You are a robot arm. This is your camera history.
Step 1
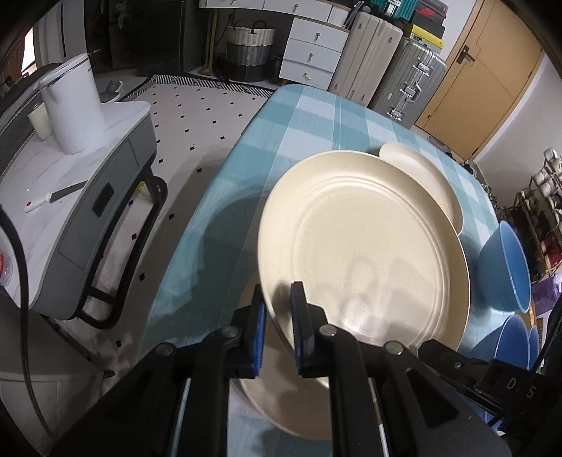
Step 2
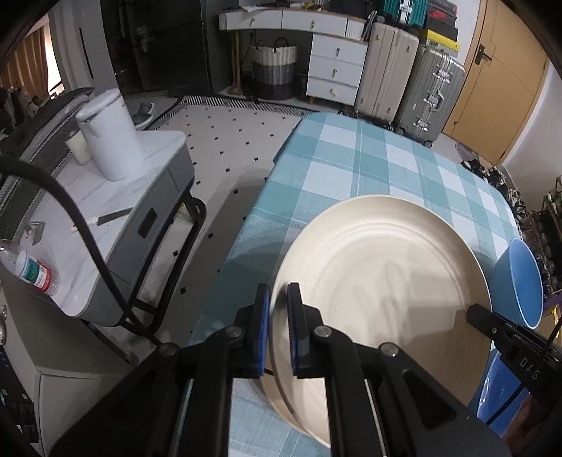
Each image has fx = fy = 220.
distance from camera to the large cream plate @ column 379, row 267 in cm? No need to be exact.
16 cm
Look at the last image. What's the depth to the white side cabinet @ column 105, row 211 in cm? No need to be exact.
41 cm
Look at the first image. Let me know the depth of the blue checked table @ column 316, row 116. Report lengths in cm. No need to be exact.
36 cm
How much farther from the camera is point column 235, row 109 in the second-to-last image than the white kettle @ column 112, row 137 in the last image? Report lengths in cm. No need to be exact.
69 cm
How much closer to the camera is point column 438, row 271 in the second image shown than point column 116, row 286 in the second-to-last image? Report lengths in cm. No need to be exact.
37 cm
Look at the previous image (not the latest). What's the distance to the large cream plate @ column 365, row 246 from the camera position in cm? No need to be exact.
17 cm
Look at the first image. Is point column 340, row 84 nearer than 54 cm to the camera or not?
No
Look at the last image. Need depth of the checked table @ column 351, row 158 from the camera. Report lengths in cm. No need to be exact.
38 cm
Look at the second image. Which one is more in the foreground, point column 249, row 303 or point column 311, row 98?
Point column 249, row 303
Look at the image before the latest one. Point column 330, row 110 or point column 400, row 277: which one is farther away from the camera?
Point column 330, row 110
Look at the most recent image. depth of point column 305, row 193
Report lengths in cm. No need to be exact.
33 cm
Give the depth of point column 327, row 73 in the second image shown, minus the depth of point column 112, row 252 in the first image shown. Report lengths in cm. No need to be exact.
53 cm
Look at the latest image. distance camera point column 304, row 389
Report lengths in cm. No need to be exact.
10 cm
